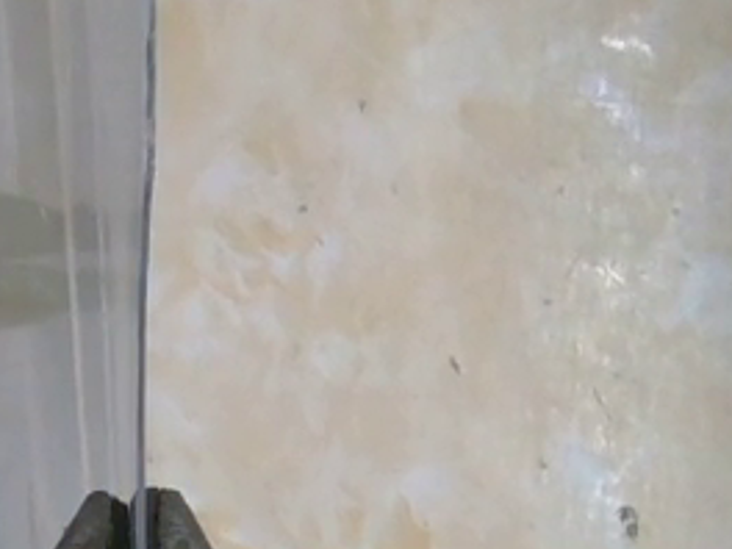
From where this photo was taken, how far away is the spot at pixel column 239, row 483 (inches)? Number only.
11.7

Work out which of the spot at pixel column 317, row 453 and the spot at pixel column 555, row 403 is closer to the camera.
spot at pixel column 555, row 403

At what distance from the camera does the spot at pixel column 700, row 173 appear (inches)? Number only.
7.8

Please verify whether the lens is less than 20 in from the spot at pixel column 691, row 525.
yes

